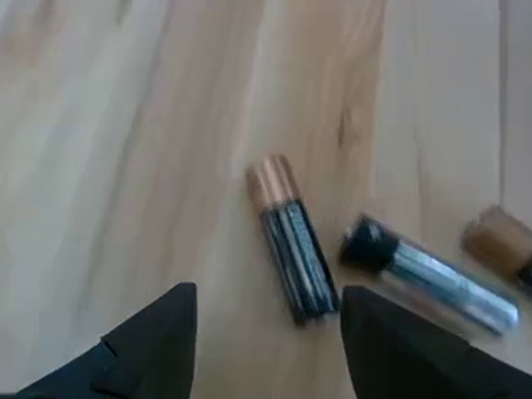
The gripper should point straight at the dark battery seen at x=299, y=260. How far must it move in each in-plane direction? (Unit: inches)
0.4 in right; 0.1 in up
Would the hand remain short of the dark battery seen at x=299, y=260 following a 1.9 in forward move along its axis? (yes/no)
no
